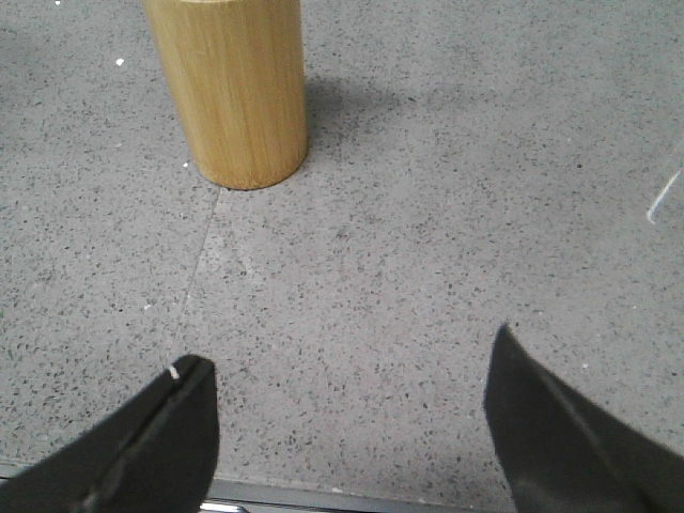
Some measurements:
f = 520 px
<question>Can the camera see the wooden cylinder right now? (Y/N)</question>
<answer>Y</answer>
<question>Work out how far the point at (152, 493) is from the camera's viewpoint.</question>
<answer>8.3cm.</answer>
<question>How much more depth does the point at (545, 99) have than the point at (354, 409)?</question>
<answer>The point at (545, 99) is farther by 12.7cm.</answer>
